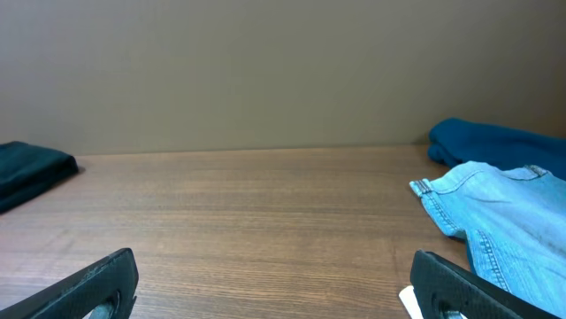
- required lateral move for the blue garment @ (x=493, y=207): Right
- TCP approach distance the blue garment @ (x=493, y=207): 233 mm
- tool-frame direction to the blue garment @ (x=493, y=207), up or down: Down
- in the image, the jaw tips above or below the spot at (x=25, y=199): Below
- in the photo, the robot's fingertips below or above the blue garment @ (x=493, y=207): Below
